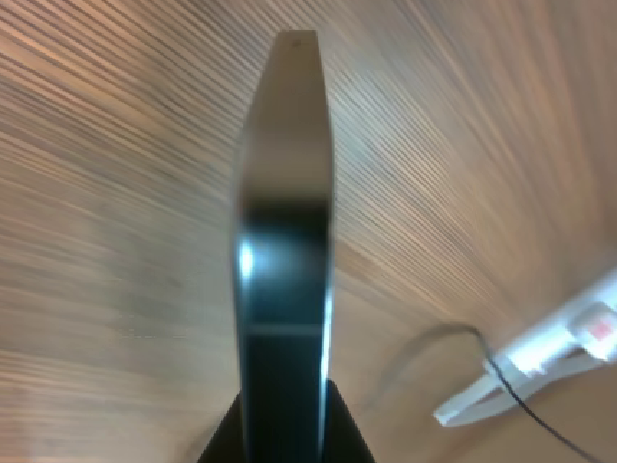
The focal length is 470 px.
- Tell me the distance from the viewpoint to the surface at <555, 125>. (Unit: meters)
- Looks like 0.276 m.
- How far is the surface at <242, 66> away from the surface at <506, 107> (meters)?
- I get 0.149 m.
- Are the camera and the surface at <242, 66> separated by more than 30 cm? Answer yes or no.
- no
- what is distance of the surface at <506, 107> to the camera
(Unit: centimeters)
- The camera is 24.6 cm from the surface at <506, 107>.
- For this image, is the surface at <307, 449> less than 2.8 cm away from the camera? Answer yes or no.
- no
